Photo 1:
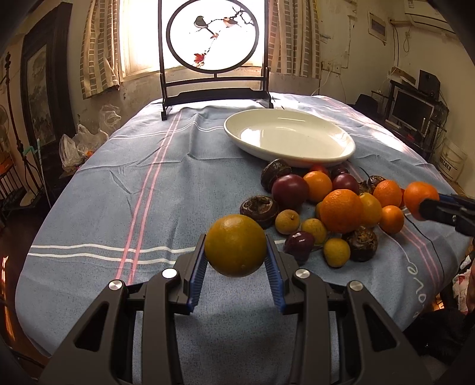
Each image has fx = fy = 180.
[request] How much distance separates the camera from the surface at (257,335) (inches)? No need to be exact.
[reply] 4 inches
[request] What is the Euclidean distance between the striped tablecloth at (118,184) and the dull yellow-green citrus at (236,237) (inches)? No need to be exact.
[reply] 9 inches
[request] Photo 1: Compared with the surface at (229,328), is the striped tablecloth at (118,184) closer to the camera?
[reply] no
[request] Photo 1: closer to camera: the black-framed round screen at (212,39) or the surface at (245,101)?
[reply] the black-framed round screen at (212,39)
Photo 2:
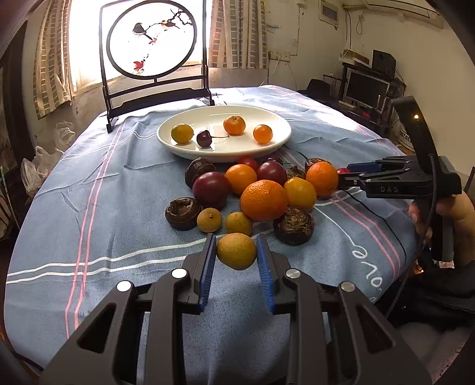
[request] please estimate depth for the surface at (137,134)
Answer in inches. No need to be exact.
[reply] 14 inches
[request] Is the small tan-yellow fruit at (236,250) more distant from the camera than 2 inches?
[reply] yes
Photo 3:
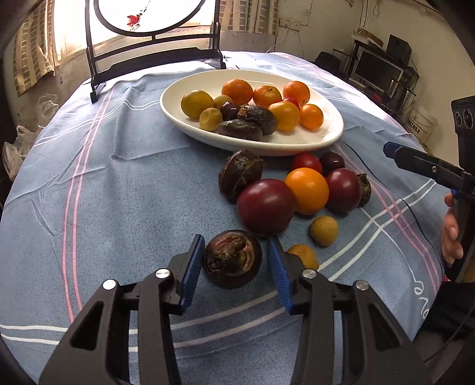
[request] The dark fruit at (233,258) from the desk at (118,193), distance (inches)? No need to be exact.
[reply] 5 inches
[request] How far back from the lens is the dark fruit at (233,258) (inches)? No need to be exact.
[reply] 4 inches
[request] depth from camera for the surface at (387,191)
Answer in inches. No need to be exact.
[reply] 7 inches
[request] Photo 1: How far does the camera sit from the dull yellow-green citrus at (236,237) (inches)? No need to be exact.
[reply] 4 inches
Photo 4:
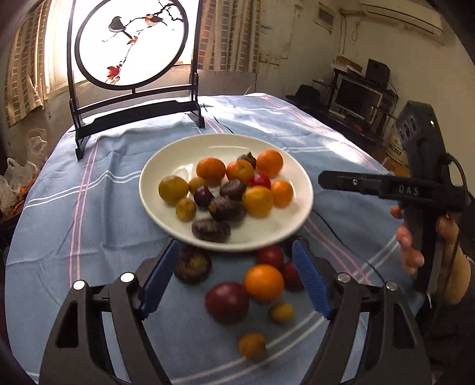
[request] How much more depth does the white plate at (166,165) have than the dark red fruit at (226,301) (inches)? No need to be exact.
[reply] 6 inches
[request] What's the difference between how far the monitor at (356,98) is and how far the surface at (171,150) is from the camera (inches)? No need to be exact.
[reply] 33 inches
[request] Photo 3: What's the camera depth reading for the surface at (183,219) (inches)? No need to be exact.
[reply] 5 inches
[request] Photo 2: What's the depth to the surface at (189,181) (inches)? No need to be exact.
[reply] 8 inches
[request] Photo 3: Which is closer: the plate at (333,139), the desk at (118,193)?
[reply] the desk
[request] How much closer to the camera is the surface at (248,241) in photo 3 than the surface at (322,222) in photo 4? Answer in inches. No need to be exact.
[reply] 6 inches
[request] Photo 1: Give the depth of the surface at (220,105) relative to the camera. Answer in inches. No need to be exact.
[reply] 22 inches
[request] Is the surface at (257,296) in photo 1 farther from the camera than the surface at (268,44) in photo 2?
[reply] no
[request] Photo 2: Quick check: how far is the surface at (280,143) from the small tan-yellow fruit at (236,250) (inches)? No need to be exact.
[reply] 8 inches
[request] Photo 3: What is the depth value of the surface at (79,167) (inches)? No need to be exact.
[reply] 6 inches
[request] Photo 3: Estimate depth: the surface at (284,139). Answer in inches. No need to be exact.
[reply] 8 inches
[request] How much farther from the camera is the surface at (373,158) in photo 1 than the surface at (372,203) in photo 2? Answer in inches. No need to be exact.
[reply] 4 inches
